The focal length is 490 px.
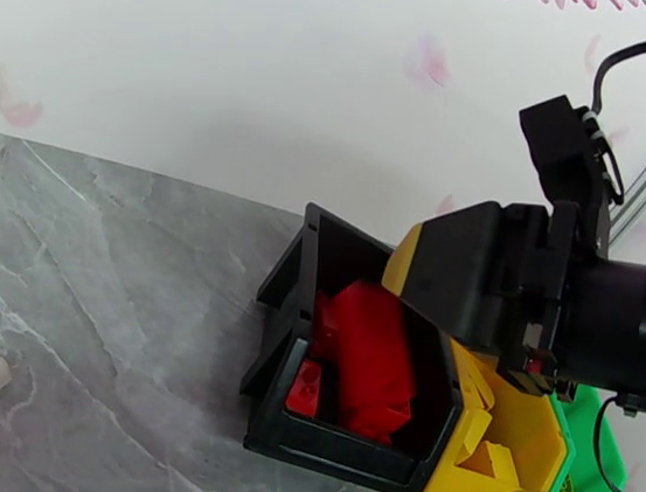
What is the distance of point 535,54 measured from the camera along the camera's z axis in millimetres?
459

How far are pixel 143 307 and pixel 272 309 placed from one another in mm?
102

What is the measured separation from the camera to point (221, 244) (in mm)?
401

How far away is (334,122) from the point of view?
0.452 m

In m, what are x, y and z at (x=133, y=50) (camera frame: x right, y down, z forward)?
(-0.146, -0.157, 0.346)

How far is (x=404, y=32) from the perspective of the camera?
407mm

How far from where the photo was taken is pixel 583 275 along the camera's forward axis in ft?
0.613

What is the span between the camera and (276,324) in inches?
12.35

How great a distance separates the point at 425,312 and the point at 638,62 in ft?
1.803

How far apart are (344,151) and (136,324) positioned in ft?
0.888

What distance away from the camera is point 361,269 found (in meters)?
0.384

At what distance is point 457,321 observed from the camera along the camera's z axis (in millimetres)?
190

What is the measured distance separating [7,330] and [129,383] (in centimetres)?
7.9

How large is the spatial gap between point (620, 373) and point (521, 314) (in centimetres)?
5.1

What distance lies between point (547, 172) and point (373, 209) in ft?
1.061

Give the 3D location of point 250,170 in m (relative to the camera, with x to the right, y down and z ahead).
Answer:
(-0.068, -0.072, 0.459)

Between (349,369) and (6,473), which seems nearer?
(6,473)

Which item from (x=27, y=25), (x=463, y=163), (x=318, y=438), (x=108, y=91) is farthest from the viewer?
(x=463, y=163)

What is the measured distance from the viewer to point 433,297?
20.3 centimetres

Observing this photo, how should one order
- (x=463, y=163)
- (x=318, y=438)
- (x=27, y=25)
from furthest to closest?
1. (x=463, y=163)
2. (x=27, y=25)
3. (x=318, y=438)

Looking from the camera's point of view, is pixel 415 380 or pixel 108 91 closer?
pixel 415 380

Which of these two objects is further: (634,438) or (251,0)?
(634,438)

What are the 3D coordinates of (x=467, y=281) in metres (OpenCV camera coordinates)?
(0.059, 0.014, 0.195)
